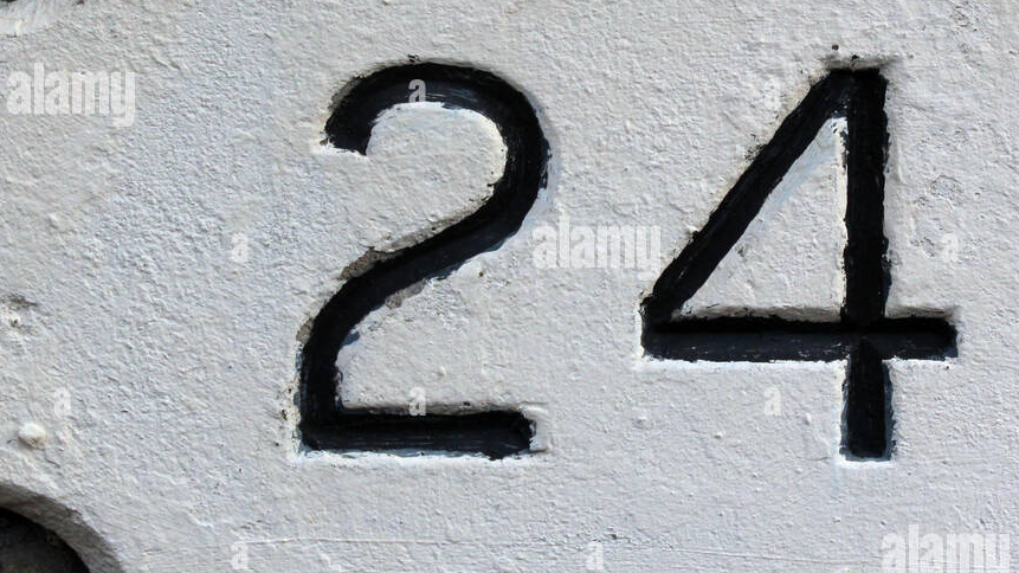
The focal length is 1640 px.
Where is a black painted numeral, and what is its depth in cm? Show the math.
Pixel: (421, 265)
Edges: (381, 450), (464, 68)
Size in pixels = √((464 − 381)² + (450 − 68)²) = 391 px
Real size ≈ 6.9 cm
Distance = focal length × real size ÷ size in pixels = 1640 × 6.9 ÷ 391 = 28.9 cm
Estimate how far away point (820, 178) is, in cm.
29.0
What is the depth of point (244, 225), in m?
0.287
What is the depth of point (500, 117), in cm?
29.2
